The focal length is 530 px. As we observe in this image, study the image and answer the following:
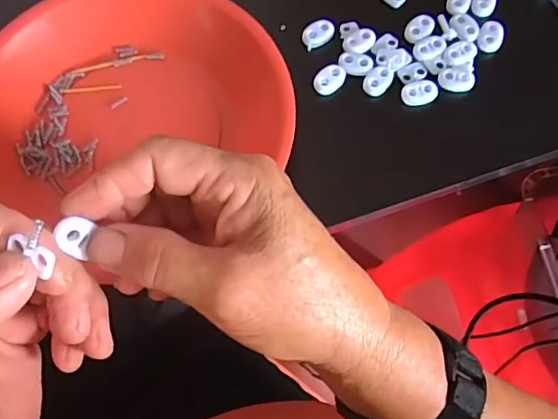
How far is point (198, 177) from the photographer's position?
0.204 metres

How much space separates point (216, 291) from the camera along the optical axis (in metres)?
0.191

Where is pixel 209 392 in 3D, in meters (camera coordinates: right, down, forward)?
(-0.052, 0.136, 0.393)

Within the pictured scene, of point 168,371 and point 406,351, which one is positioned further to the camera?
point 168,371

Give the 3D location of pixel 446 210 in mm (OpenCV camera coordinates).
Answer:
(321, 2, 1010)

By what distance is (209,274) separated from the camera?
0.632 feet

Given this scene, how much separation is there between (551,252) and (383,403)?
29.1 cm

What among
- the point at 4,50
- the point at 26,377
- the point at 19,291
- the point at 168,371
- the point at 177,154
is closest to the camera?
the point at 19,291

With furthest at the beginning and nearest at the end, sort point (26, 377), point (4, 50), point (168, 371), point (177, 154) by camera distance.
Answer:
point (168, 371) > point (4, 50) > point (26, 377) > point (177, 154)

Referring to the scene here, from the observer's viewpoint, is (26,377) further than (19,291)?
Yes

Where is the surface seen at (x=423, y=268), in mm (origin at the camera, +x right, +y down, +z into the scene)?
(201, 82, 734)

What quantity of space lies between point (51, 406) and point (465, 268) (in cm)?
45.2

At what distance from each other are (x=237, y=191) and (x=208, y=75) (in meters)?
0.167

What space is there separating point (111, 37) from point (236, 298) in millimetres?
234

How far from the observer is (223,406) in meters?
0.391

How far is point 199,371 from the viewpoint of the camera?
0.395 metres

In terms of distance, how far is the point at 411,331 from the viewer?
9.11 inches

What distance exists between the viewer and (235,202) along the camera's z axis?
202mm

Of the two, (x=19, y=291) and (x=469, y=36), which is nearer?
(x=19, y=291)

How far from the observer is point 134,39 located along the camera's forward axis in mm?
348

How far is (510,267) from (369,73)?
0.335 m

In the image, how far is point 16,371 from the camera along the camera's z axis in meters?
0.221

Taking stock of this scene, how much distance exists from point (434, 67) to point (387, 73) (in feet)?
0.103
